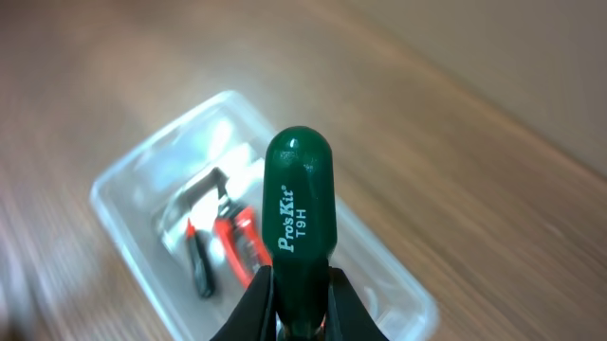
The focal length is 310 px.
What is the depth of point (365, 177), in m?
0.41
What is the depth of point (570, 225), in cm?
37.4
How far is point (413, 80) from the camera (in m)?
0.47
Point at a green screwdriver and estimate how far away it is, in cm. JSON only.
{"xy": [298, 213], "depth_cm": 7.5}
